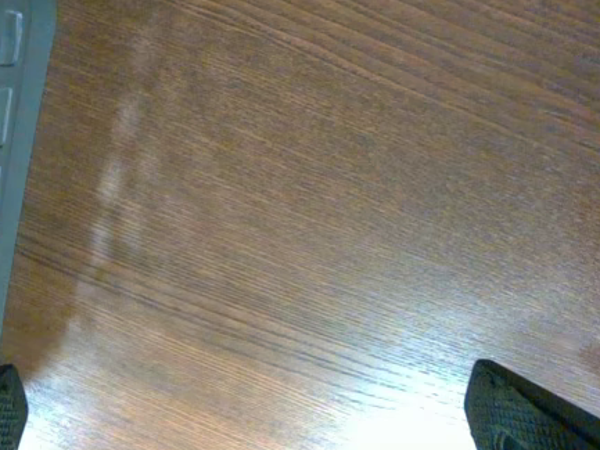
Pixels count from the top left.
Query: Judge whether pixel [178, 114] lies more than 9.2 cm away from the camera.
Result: yep
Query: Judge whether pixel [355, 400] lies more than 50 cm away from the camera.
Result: nope
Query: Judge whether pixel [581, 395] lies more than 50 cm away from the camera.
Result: nope
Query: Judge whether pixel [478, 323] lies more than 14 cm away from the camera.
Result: yep
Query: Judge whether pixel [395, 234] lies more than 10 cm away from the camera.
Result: yep
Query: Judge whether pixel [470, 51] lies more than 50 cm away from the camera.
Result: nope
